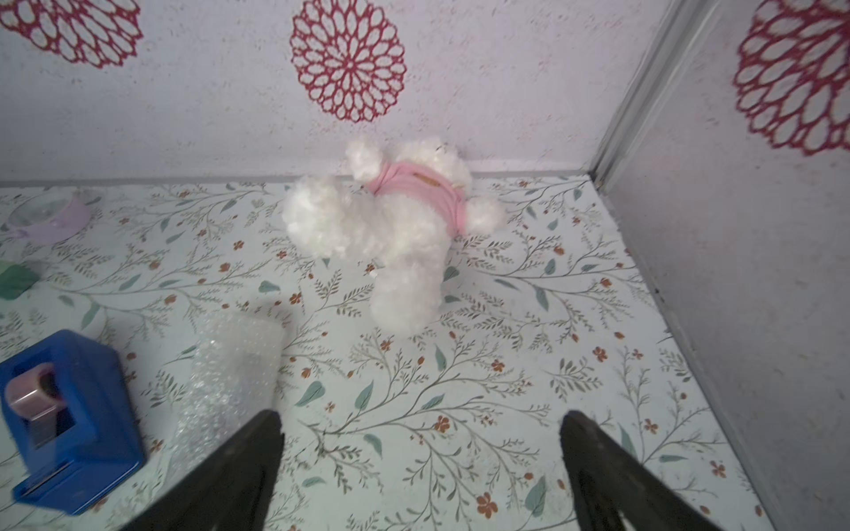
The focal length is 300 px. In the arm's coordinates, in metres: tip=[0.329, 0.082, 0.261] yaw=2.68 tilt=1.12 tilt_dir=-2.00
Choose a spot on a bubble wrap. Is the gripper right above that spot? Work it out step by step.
Bubble wrap: pixel (240, 345)
Spot straight below the gripper: (436, 480)
Error right in the image ≈ -0.210 m
Error up in the image ≈ 0.108 m
Image right, in the arm's axes = (cos(yaw), sin(yaw)) = (cos(2.68), sin(2.68)) = (-0.895, 0.445)
Image up, in the arm's axes = (-sin(yaw), cos(yaw)) = (-0.445, -0.895)
Move = error right × image right + error up × image up = -0.210 × (-0.895, 0.445) + 0.108 × (-0.445, -0.895) = (0.140, -0.190) m
Target = tip + move = (0.329, 0.082) + (0.140, -0.190) = (0.469, -0.108) m
Distance to move = √(0.140² + (-0.190)²) = 0.236 m
Lined up (within 0.02 m)? 0.236 ≥ 0.02, so no
